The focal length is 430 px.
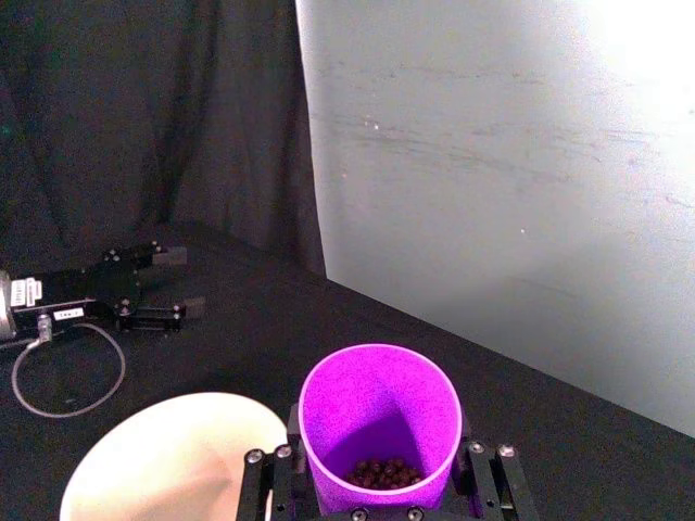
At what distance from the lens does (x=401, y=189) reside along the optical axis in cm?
86.4

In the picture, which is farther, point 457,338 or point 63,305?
point 457,338

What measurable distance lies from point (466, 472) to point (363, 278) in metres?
0.89

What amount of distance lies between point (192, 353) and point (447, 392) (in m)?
0.41

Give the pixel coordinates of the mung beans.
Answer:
(379, 475)

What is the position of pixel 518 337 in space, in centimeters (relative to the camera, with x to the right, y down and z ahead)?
(32.0, 14.1, 79.2)

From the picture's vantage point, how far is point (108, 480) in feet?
0.91

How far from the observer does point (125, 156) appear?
810 mm

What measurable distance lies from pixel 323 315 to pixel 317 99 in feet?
1.88

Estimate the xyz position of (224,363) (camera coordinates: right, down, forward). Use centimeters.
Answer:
(-13.7, 11.5, 48.0)

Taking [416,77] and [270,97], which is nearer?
[416,77]

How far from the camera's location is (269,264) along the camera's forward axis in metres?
0.70

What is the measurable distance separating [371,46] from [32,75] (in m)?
0.58

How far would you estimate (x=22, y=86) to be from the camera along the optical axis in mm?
689

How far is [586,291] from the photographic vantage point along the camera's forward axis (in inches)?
26.94

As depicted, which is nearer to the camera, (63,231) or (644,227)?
(644,227)

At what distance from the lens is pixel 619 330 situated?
0.67 metres

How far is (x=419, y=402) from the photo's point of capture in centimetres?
15.9
